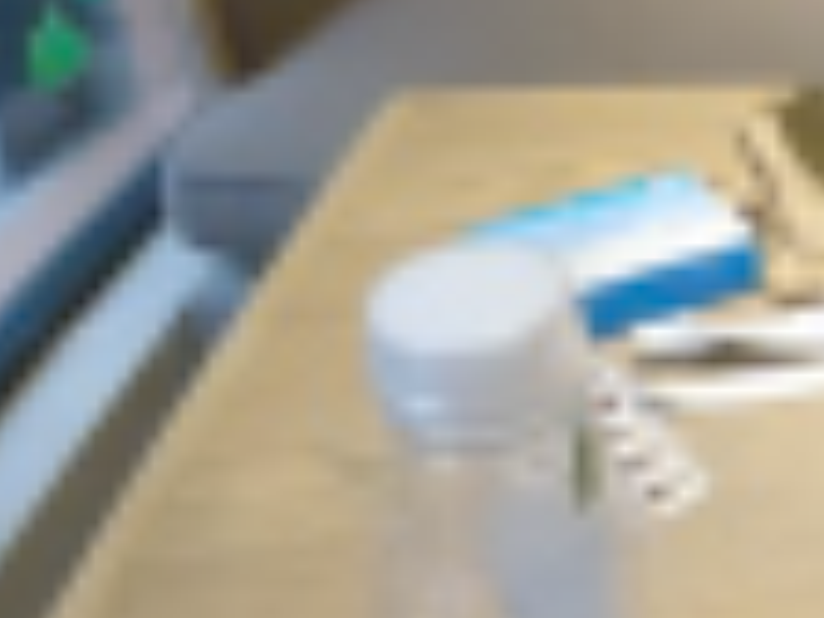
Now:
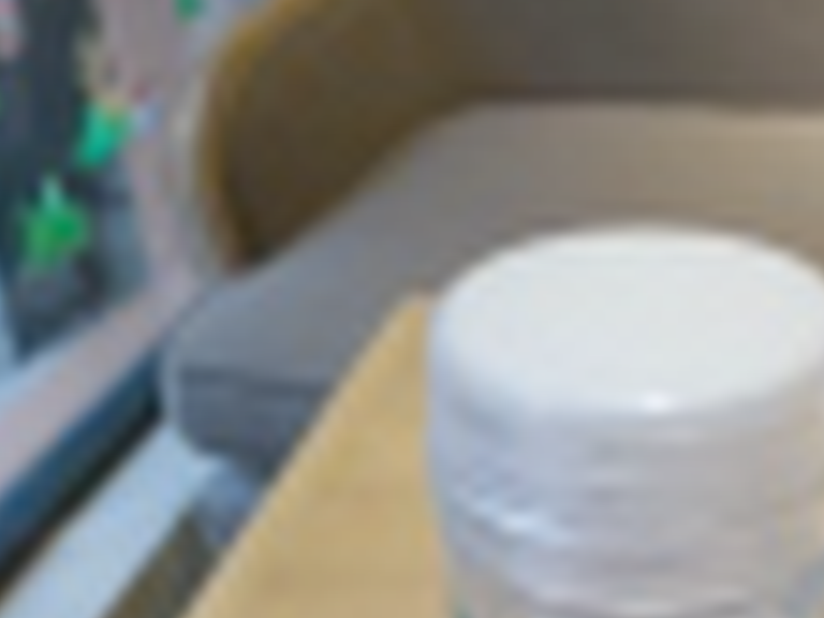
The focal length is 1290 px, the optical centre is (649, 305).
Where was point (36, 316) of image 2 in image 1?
[26, 141]
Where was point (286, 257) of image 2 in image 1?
[278, 68]
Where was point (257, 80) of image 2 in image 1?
out of view
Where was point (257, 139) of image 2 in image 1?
out of view
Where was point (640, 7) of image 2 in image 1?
out of view
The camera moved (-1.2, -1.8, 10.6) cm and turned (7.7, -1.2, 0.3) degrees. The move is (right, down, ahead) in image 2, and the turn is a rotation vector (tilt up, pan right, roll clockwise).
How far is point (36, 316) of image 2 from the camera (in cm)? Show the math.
Same point in image 1: (26, 141)
Lens distortion: too large to triangulate
Estimated depth ≈ 124.6 cm
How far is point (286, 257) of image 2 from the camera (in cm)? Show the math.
Same point in image 1: (278, 68)
Lens distortion: too large to triangulate
Estimated depth ≈ 121.2 cm
